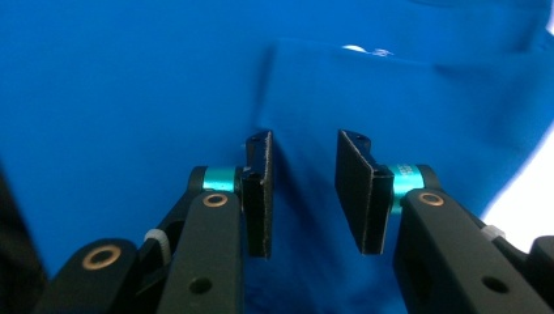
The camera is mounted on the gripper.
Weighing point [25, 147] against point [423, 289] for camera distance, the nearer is point [423, 289].
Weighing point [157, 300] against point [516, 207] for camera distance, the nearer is point [157, 300].
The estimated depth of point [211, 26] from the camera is 14.3 cm.
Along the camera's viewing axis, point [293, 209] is 12.8 cm out.
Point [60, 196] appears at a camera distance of 12.7 cm.
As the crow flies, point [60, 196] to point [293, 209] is 10.5 cm.
